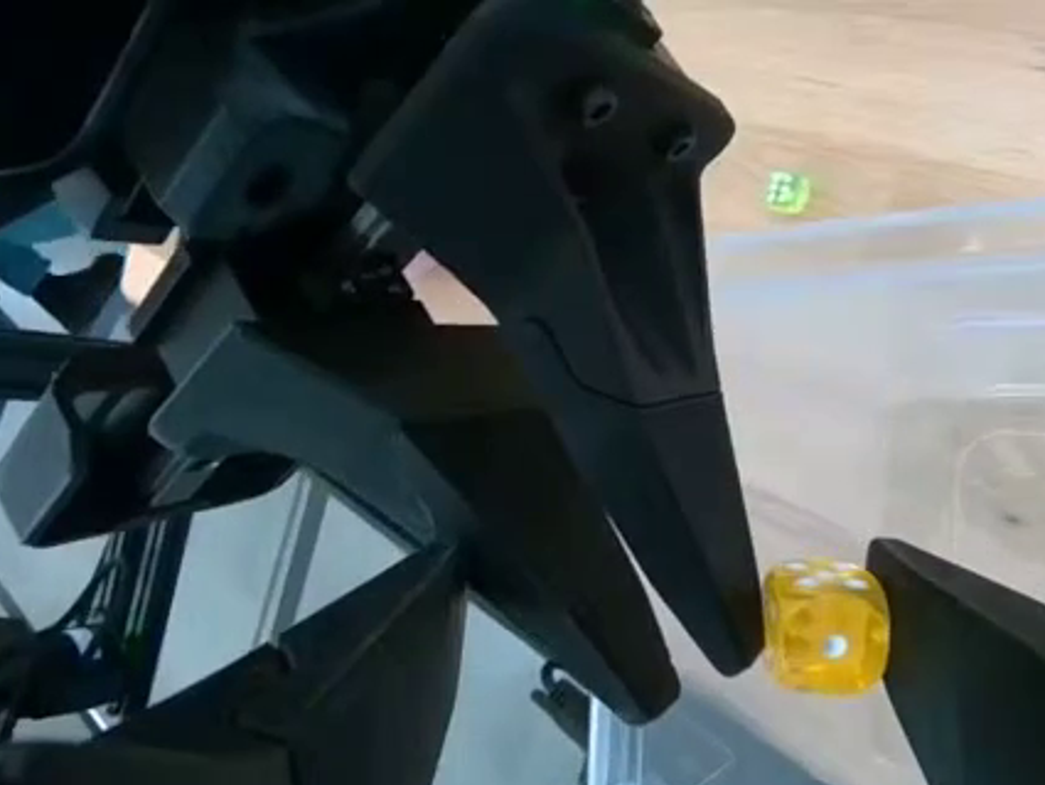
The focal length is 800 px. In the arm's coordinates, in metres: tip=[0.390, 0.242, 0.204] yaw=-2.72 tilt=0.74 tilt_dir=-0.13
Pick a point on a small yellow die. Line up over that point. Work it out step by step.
Small yellow die: pixel (824, 626)
Going straight down, the gripper lands at: (677, 576)
Offset right in the image ~ 0.019 m
Offset up in the image ~ -0.005 m
Image right, in the arm's axes = (cos(yaw), sin(yaw)) = (cos(-2.72), sin(-2.72)) = (-0.912, -0.409)
Image up, in the arm's axes = (-sin(yaw), cos(yaw)) = (0.409, -0.912)
Move = offset right * image right + offset up * image up = 0.019 * (-0.912, -0.409) + (-0.005) * (0.409, -0.912) = (-0.019, -0.003) m
Target = tip + move = (0.390, 0.242) + (-0.019, -0.003) = (0.371, 0.239) m
Distance to move = sqrt((-0.019)**2 + (-0.003)**2) = 0.019 m
Already lined up (within 0.02 m)? 0.019 < 0.02, so yes
